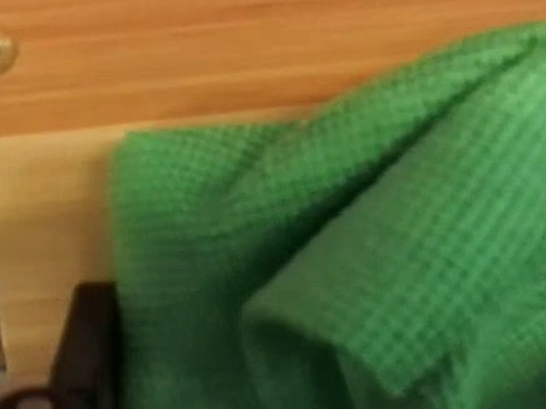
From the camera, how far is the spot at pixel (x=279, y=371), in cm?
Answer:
That's 13.9 cm.
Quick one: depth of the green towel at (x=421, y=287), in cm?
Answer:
Looks like 13.1 cm.
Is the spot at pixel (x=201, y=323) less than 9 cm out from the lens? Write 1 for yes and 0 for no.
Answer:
0
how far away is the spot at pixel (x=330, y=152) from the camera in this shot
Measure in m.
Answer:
That's 0.141 m.
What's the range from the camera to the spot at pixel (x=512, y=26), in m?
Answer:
It's about 0.149 m away.
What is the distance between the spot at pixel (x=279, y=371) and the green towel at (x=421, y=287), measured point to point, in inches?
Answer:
Just about 1.0 in.
